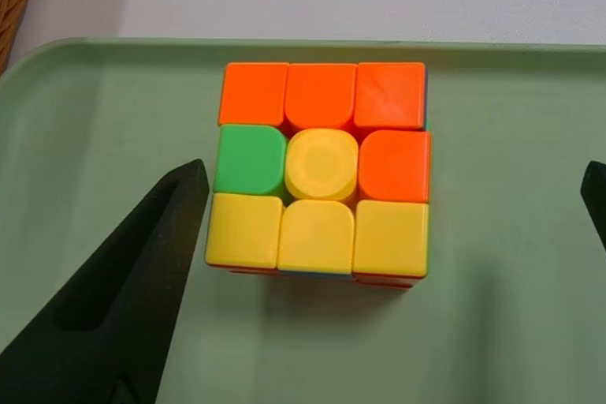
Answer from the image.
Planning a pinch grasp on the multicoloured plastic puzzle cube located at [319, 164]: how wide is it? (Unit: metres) 0.054 m
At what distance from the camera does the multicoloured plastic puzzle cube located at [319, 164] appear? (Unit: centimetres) 12.9 cm
